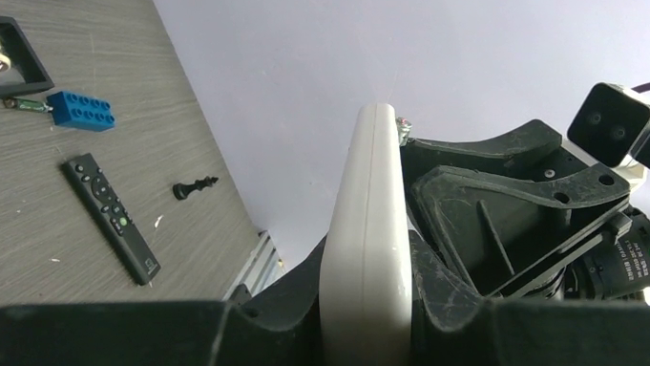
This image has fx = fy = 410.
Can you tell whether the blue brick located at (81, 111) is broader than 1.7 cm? yes
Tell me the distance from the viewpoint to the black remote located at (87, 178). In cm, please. ~41.5 cm
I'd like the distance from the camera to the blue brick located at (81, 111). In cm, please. ~42.9 cm
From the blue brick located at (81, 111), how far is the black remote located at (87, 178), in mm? ~73 mm
